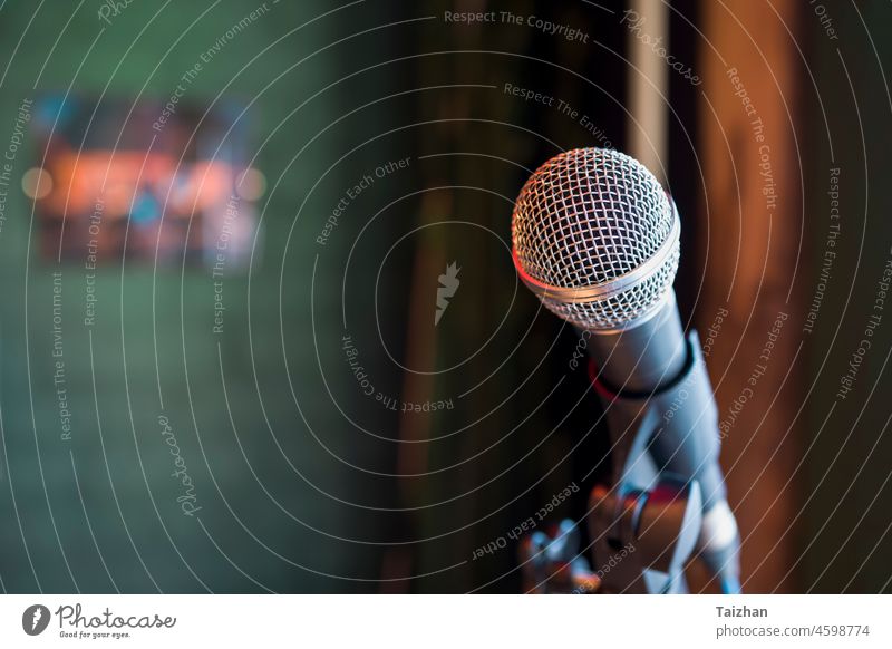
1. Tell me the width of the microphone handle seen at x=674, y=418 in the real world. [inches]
1.2 inches.
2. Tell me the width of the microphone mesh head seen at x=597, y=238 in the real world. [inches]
2.1 inches.
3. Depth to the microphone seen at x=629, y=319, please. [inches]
13.3 inches.
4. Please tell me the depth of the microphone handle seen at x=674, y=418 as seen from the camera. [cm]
35.7 centimeters.
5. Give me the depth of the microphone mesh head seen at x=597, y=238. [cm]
33.3 centimeters.
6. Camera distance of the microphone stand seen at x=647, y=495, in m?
0.369 meters.
